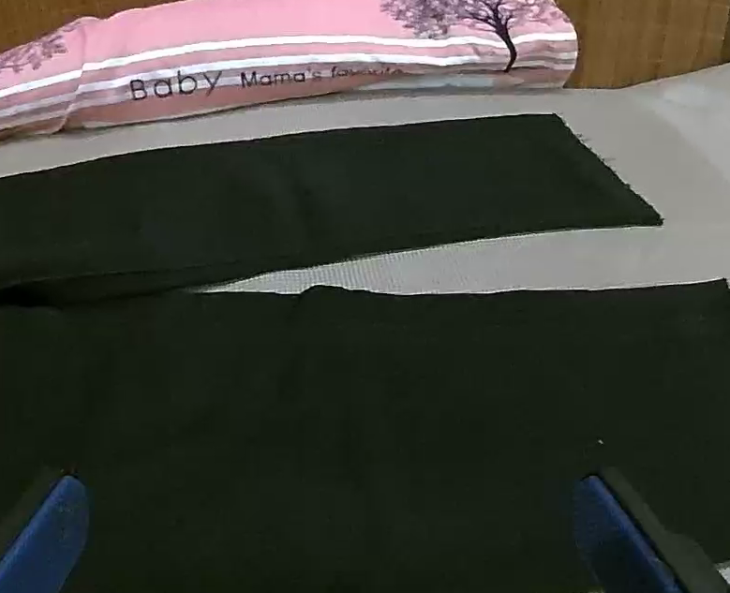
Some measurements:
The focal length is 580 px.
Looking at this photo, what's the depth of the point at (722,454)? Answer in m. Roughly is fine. 0.25 m
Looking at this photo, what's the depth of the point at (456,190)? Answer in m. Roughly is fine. 0.44 m
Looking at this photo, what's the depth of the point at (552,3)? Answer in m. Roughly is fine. 0.58 m
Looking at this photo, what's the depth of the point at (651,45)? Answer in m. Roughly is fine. 0.71 m
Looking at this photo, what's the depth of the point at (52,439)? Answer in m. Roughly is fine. 0.26 m
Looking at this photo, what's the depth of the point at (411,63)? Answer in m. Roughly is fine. 0.55 m
